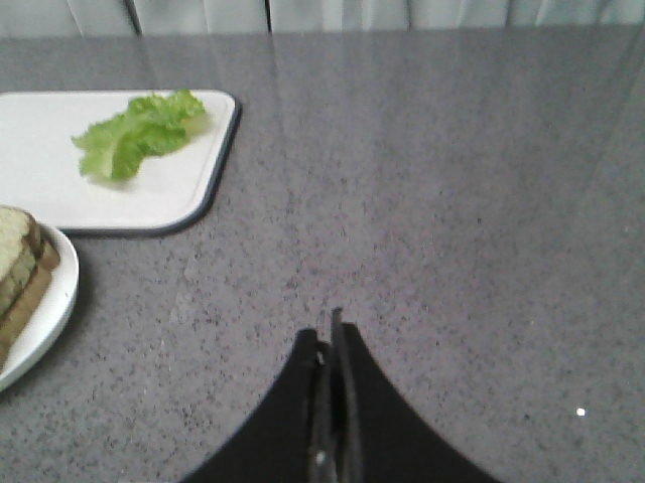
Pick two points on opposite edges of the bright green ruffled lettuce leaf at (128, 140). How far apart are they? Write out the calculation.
Physical size ~ 13.6 cm
Opposite edges: (80, 169), (197, 99)
Size in pixels = sqrt((197 - 80)**2 + (169 - 99)**2) = 136 px
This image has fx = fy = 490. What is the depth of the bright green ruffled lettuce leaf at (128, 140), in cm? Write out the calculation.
Distance from the camera = focal length * physical size / size in pixels = 490 * 13.6 / 136 = 49.0 cm
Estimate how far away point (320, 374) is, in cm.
9.2
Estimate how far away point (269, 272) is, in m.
0.381
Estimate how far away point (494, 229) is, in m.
0.405
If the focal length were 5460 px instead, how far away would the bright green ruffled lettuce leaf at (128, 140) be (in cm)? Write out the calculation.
Distance from the camera = focal length * physical size / size in pixels = 5460 * 13.6 / 136 = 546.0 cm
